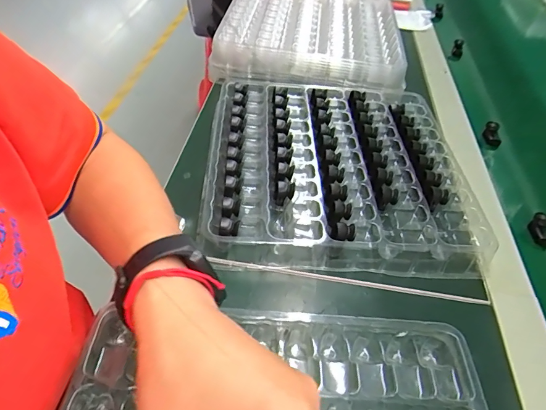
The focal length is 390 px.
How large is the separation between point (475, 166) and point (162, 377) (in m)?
0.411

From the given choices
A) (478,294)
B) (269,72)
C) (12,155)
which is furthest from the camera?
(269,72)

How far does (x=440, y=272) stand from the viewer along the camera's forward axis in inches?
13.37

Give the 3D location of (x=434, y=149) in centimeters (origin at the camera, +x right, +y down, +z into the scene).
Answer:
(17.7, -6.1, 42.4)

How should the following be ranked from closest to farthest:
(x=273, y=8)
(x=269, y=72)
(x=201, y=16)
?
1. (x=269, y=72)
2. (x=273, y=8)
3. (x=201, y=16)

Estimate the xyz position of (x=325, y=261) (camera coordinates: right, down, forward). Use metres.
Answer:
(0.046, 0.050, 0.338)

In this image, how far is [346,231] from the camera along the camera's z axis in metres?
0.324

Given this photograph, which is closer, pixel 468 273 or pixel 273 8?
pixel 468 273

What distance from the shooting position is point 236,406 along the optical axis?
151 mm

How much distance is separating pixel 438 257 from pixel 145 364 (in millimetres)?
274

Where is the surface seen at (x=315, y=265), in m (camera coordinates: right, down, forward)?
(0.037, 0.052, 0.331)

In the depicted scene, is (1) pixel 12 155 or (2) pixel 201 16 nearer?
(1) pixel 12 155

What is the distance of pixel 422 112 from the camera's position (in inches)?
18.44

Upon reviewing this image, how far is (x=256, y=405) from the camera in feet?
0.494

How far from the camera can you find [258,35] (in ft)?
1.695

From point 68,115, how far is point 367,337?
26.1 centimetres

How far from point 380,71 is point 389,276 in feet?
0.943

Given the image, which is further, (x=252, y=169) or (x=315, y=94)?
(x=315, y=94)

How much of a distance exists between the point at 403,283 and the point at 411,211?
0.072m

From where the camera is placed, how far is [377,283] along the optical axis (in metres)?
0.325

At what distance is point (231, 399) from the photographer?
5.99 inches

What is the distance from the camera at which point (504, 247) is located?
34.6 cm

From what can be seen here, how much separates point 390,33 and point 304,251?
433 mm
